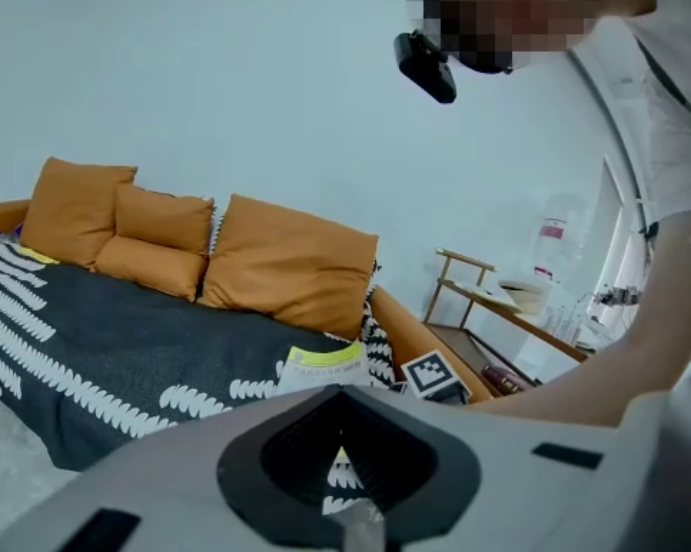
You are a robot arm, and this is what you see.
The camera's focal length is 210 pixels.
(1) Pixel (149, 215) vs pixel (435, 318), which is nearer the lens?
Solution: pixel (149, 215)
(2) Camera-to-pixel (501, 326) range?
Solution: 1074 mm
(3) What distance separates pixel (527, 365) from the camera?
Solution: 897 mm
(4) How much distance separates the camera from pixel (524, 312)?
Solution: 617 mm
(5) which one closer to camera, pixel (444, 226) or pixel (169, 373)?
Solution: pixel (169, 373)
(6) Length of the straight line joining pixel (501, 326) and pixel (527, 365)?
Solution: 256 mm
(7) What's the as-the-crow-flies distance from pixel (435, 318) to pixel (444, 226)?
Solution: 465 mm
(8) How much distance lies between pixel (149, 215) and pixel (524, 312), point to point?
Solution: 1266 mm
